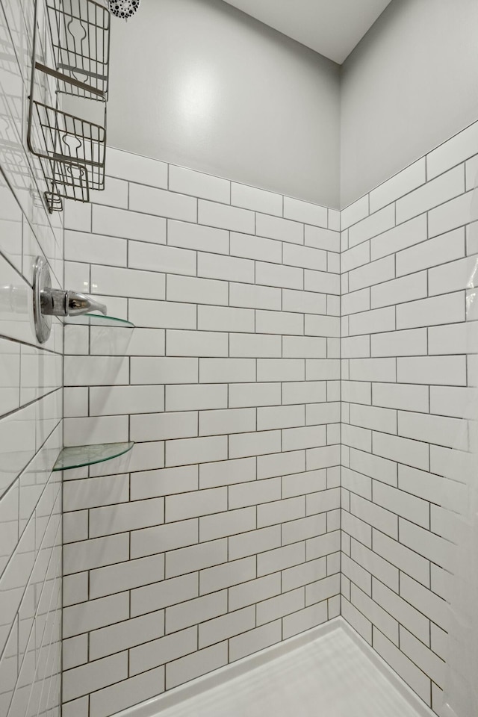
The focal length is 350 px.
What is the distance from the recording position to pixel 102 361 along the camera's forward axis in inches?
42.3

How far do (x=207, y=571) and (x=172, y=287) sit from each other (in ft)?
3.22

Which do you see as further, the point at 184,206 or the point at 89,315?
the point at 184,206

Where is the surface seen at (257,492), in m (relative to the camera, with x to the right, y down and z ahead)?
(0.07, 0.50, 1.31)

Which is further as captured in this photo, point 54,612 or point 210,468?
point 210,468

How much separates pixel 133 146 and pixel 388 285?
3.21 feet

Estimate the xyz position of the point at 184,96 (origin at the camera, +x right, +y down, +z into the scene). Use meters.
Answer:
(-0.19, -0.90, 1.21)

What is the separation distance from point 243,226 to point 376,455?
98 cm

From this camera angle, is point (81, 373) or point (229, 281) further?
point (229, 281)

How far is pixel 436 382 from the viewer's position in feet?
3.55

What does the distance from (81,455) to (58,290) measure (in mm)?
527

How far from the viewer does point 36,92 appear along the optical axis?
641 millimetres

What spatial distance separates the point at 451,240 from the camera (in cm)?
104

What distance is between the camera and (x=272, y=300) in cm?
134

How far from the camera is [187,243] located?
47.2 inches

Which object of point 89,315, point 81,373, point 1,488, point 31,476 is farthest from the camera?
point 81,373

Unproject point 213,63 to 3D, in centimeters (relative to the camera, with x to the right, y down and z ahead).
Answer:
(-9, -105, 126)

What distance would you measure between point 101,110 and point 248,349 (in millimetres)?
883

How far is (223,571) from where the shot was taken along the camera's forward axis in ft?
4.09

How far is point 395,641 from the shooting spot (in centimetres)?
121

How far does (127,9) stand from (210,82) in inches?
30.1

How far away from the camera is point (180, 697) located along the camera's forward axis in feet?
3.83

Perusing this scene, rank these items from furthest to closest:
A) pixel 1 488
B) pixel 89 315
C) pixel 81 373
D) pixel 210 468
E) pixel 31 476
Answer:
pixel 210 468
pixel 81 373
pixel 89 315
pixel 31 476
pixel 1 488
